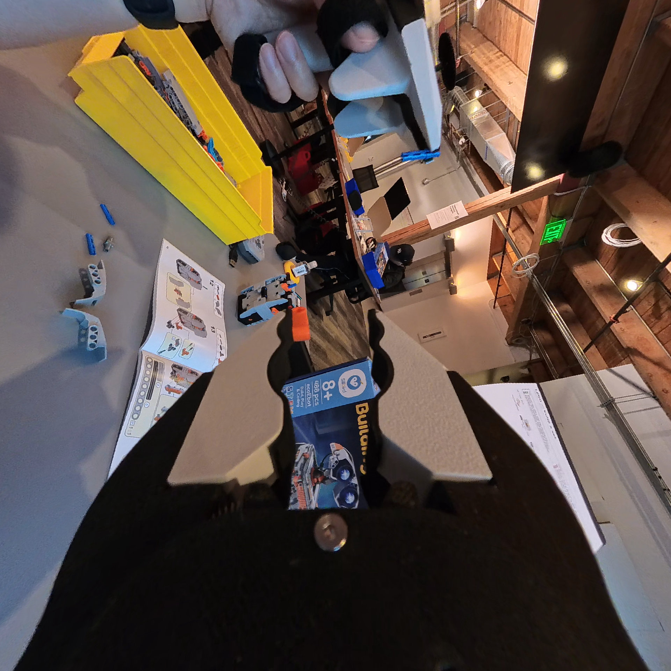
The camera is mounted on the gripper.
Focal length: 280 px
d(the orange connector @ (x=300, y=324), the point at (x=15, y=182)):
34cm.
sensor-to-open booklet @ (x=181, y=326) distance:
38cm.
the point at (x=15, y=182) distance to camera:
26cm.
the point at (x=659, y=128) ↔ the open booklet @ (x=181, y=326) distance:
418cm.
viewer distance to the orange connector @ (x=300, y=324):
14cm.
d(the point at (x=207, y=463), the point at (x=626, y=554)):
496cm.
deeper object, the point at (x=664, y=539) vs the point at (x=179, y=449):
The point at (x=664, y=539).
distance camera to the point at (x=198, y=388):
9cm.
